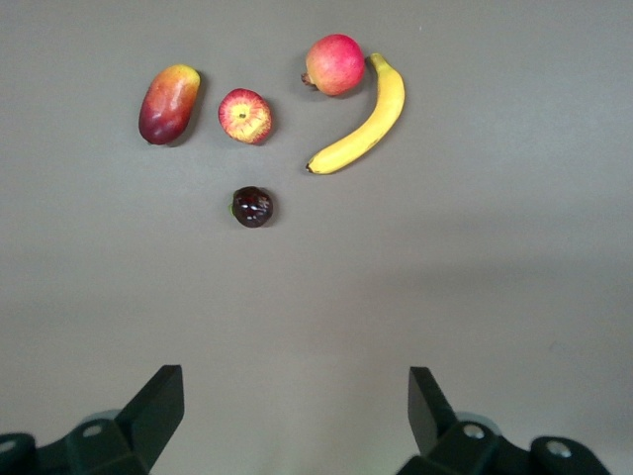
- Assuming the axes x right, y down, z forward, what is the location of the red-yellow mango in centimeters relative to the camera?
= -20.8, -19.0, 52.7
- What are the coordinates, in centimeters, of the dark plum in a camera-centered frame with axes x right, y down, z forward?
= -9.5, -4.9, 54.6
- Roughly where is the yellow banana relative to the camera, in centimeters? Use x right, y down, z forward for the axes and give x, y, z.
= 6.6, -16.8, 54.3
